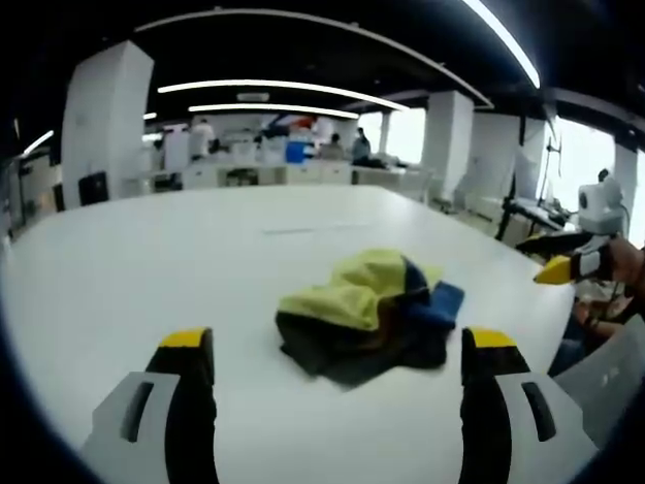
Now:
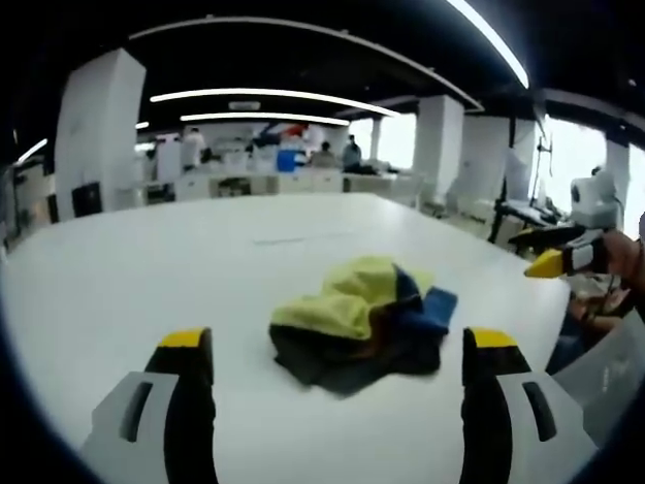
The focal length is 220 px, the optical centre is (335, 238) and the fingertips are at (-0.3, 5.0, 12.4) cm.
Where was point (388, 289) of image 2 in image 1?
[397, 281]
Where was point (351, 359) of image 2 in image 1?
[358, 350]
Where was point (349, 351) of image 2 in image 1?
[356, 341]
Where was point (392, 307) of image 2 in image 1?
[401, 298]
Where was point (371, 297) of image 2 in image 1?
[379, 288]
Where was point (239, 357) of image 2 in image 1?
[245, 346]
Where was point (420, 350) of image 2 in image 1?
[428, 343]
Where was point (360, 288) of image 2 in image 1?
[369, 279]
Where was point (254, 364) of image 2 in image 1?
[259, 353]
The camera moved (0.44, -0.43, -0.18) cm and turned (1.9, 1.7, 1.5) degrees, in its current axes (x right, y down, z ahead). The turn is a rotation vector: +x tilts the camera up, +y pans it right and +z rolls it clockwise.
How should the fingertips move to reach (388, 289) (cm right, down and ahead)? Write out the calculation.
Same point in image 1: (397, 281)
Lens distortion: small
Corrected for the turn = (397, 281) rotated by (-1.9, -1.7, -1.5) degrees = (392, 287)
Parallax in x = 392 - 388 = 4 px, too small to triangulate
Depth: about 30.7 cm
Right of the camera: about 7.8 cm
Down from the camera: about 7.5 cm
Offset = (right, down, depth) - fingertips = (7.8, 7.5, 30.7) - (-0.3, 5.0, 12.4) = (8.1, 2.5, 18.3) cm
Between the fingers? no
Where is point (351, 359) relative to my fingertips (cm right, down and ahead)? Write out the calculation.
Same point in image 1: (358, 350)
Lens distortion: too large to triangulate
Depth: about 21.4 cm
Right of the camera: about 1.8 cm
Down from the camera: about 13.4 cm
Offset = (right, down, depth) - fingertips = (1.8, 13.4, 21.4) - (-0.3, 5.0, 12.4) = (2.1, 8.4, 9.0) cm
Between the fingers? no
